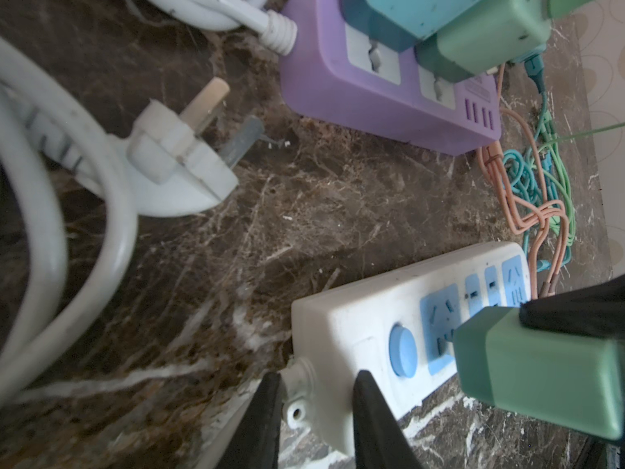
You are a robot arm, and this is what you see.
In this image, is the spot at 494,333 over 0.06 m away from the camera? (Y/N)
Y.
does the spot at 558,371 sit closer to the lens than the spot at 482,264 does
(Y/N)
Y.
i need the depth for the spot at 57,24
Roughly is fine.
0.08 m.
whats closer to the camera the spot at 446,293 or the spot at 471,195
The spot at 446,293.
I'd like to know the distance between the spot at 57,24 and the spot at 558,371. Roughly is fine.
0.19 m.
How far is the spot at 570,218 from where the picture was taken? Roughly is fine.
0.33 m.
